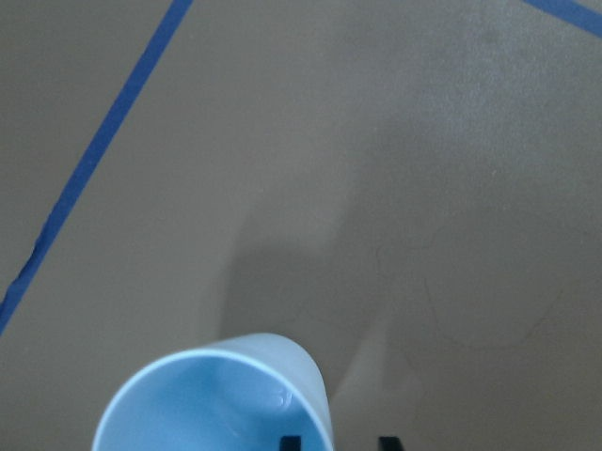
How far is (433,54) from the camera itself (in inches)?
8.46

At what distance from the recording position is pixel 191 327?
0.731 feet

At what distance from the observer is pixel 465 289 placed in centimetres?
20.7

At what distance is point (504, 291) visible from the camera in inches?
8.07

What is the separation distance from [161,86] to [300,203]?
9.8cm

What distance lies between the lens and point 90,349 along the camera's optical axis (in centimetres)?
22.9

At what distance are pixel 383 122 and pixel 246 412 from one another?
158 mm

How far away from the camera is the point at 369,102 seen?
0.217 metres

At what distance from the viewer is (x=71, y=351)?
0.755 ft

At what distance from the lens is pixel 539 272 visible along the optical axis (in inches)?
8.02

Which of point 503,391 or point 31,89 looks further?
point 31,89

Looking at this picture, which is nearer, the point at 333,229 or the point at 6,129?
the point at 333,229

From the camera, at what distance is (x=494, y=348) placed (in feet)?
0.670

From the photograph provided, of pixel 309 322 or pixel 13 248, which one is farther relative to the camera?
pixel 13 248

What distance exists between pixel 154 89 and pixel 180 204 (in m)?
0.064

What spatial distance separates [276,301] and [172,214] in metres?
0.071

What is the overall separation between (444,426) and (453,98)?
158 millimetres

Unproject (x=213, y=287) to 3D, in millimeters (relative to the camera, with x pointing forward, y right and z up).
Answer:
(222, -45, -32)

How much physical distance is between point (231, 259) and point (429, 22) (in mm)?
155

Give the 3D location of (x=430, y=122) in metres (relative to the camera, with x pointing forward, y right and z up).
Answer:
(0.213, 0.063, 0.050)

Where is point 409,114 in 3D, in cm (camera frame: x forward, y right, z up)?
(21.5, 5.4, 5.4)
